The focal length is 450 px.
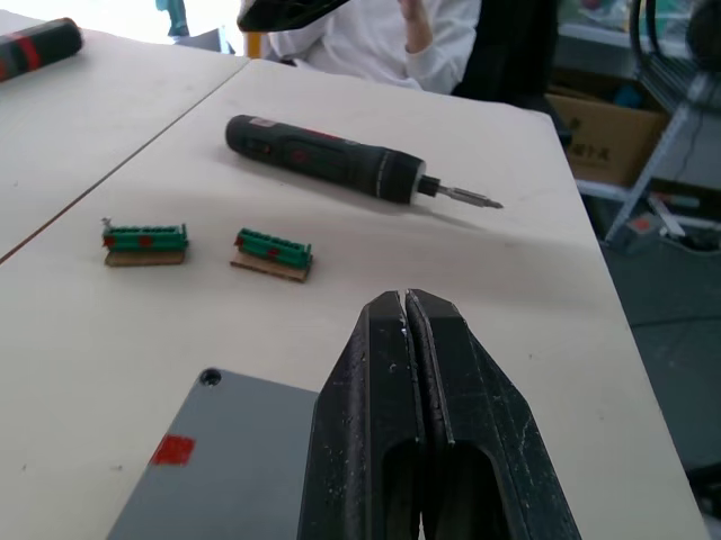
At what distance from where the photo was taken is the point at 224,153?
392 mm

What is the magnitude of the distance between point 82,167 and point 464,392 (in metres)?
0.38

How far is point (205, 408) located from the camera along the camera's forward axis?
150 millimetres

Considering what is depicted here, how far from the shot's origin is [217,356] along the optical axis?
9.16 inches

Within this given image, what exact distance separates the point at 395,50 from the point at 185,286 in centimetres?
84.0

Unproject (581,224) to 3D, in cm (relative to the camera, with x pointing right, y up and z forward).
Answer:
(19.2, 3.8, 38.3)

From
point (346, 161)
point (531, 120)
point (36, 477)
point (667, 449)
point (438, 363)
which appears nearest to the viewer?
point (438, 363)

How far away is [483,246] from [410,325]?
0.891 feet

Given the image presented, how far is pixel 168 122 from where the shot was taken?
1.394 ft

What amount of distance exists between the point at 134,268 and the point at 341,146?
0.18 metres

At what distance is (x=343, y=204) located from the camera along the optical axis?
1.169 feet

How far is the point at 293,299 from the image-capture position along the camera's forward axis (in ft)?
0.89

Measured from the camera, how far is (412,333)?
0.260ft

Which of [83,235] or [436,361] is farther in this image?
[83,235]

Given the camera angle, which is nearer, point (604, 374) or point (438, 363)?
point (438, 363)

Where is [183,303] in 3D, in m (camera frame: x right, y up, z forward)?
(-0.103, -0.020, 0.258)

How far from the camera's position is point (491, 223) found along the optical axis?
0.36m

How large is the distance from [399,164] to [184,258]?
0.17m

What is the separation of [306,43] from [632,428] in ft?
3.13

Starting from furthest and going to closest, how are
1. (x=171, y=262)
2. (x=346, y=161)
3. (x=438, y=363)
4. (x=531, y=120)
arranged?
(x=531, y=120)
(x=346, y=161)
(x=171, y=262)
(x=438, y=363)

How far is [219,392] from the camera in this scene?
15.6 centimetres

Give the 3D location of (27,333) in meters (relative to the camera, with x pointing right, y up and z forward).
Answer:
(-0.172, -0.034, 0.228)

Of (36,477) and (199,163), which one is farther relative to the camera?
(199,163)
